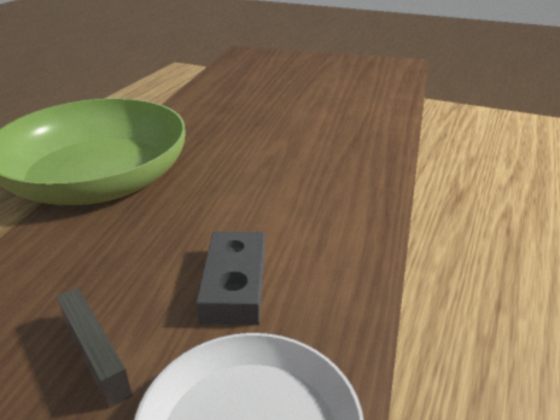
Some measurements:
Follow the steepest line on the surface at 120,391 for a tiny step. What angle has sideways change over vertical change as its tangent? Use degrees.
0

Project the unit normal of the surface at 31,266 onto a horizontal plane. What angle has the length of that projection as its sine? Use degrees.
0

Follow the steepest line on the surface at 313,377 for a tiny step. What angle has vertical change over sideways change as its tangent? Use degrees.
47

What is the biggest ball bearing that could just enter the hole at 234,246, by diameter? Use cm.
1.2

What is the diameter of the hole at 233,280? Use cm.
1.6

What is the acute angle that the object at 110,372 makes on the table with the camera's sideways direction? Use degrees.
54

